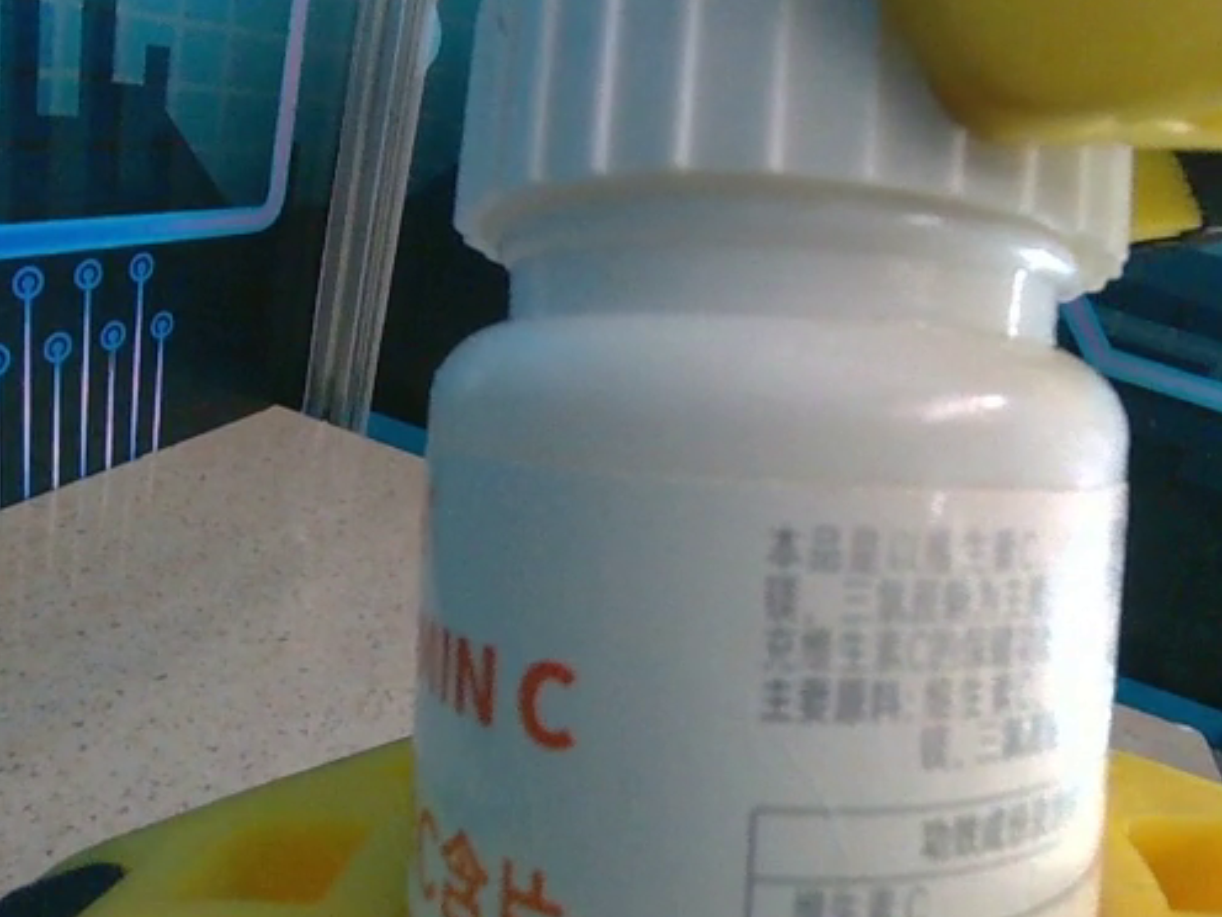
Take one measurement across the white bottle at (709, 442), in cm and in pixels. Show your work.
Real size ≈ 4.3 cm
Endpoints: (430, 432), (1124, 457)
Size in the image = √((1124 − 430)² + (457 − 432)²) = 694 px
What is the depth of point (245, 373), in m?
0.681
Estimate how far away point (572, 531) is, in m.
0.051
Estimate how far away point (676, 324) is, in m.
0.053
